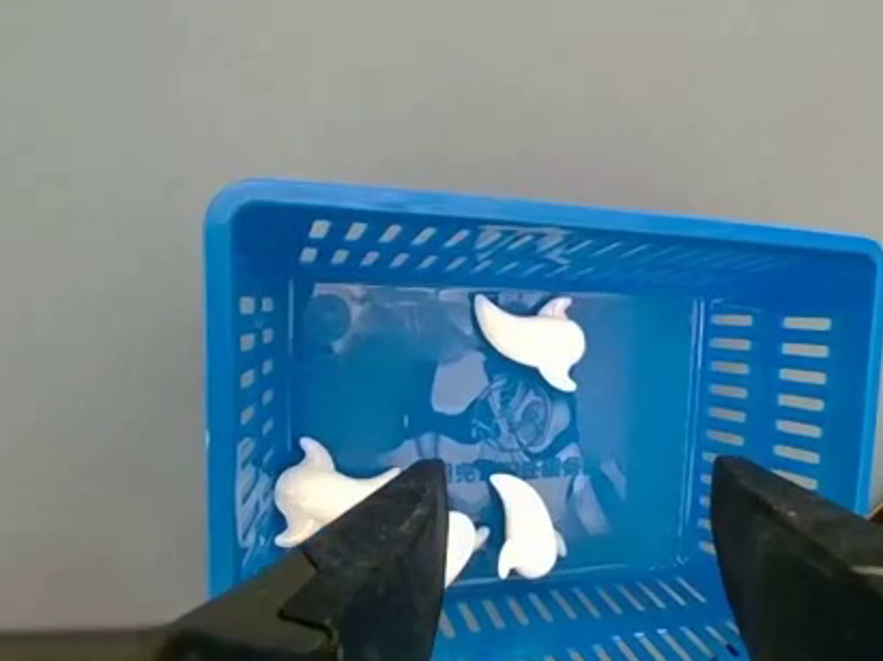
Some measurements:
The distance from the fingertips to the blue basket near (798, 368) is 107 mm.
